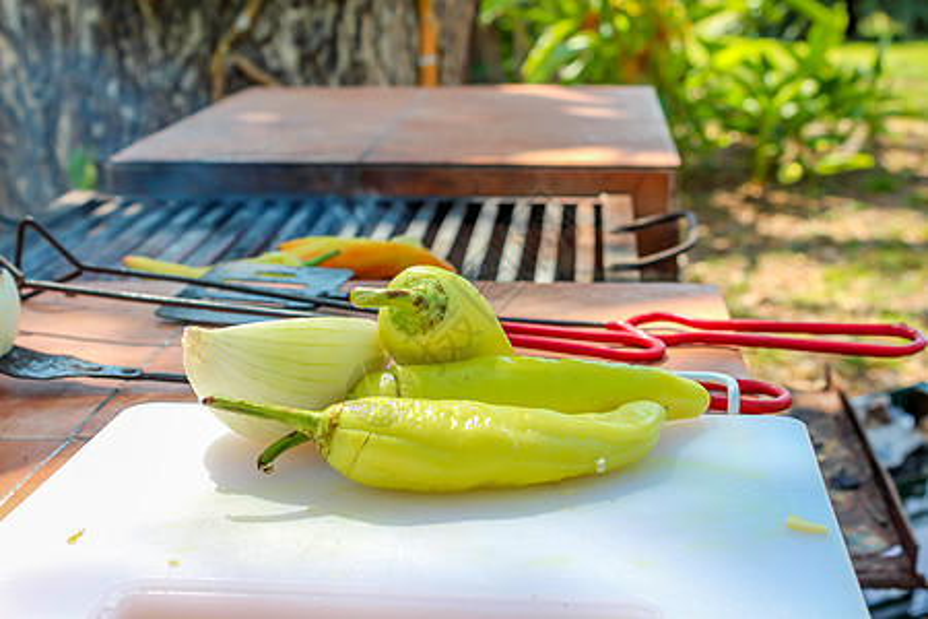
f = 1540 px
The yellow-green chili pepper @ 465,442 has a width of 0.03 metres.
The picture puts the pepper stem @ 287,417 at a depth of 0.56 metres.
End to end, the pepper stem @ 287,417 spans about 0.05 metres.
The physical length of the yellow-green chili pepper @ 465,442 comes to roughly 0.16 metres.
The distance from the camera to the yellow-green chili pepper @ 465,442 is 0.56 metres.
From the look of it, the white onion @ 281,366 is 0.59 metres from the camera.
